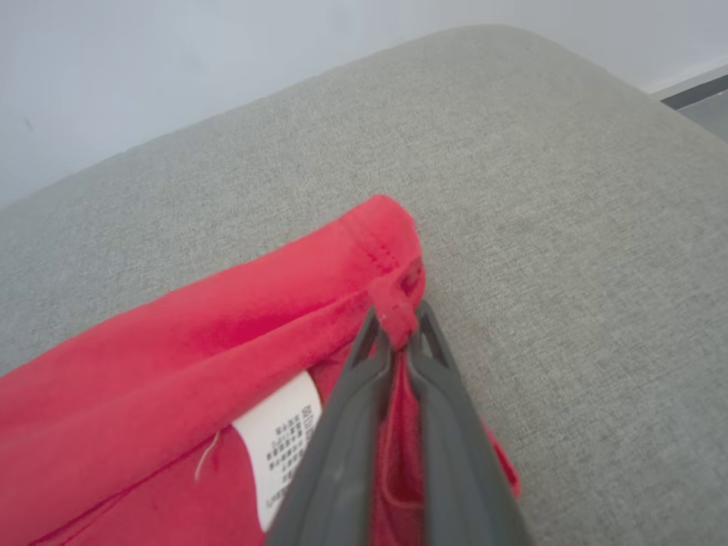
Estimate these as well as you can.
**Taking depth into account, what's the distance between the point at <556, 244> and the point at <549, 192>?**
3.4 centimeters

**Taking depth into account, what's the distance between the point at <595, 412> and the point at <519, 56>?**
26.3 centimeters

**Taking depth into account, what's the distance between the point at <9, 275> and the point at <462, 188>?**
26.3 centimeters

**quick check: the point at <462, 188> or the point at <156, 381> closer to cam?**
the point at <156, 381>

